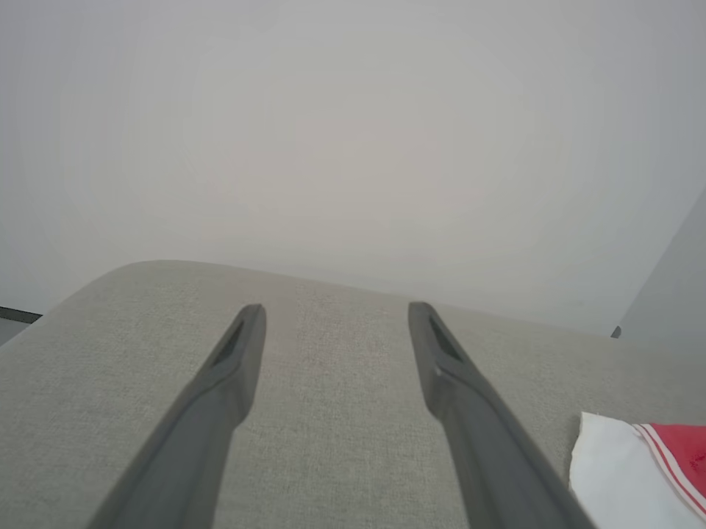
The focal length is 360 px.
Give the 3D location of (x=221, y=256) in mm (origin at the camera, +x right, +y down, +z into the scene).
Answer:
(-263, -17, 714)

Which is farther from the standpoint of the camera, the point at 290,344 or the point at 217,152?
the point at 217,152

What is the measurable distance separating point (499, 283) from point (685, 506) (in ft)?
1.632

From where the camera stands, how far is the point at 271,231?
2.255ft

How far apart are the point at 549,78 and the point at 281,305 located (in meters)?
0.524

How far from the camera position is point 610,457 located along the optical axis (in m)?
0.278

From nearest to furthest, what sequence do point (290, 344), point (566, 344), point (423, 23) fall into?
point (290, 344)
point (566, 344)
point (423, 23)

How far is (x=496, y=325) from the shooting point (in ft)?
1.430

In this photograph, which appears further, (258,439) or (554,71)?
(554,71)

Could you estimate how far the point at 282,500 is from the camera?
214 mm

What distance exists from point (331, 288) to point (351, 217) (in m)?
0.245

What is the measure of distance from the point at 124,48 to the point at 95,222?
339 millimetres

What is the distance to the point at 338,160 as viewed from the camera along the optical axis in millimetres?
616

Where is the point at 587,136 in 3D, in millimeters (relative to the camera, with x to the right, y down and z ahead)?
(383, -210, 588)

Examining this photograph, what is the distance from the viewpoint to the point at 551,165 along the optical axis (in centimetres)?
61.4

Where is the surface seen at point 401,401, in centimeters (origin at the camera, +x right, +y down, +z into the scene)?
(3.8, 11.1, 29.7)

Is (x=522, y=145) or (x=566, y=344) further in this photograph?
(x=522, y=145)

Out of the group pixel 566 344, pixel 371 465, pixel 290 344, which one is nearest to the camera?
pixel 371 465

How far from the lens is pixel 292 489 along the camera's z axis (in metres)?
0.221

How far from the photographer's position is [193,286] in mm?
410

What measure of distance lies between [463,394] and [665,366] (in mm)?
495

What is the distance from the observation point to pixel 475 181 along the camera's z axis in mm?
632
